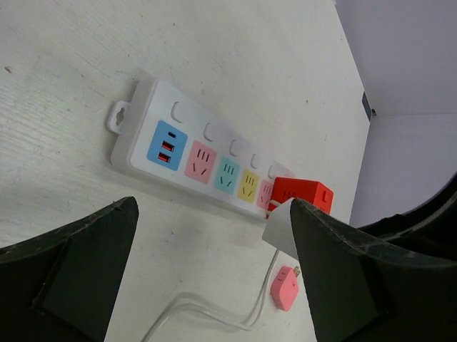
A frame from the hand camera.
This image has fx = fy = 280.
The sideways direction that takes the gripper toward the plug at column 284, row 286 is right.
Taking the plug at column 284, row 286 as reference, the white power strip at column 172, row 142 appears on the left side in the photo.
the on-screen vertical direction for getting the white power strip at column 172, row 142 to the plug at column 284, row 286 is down
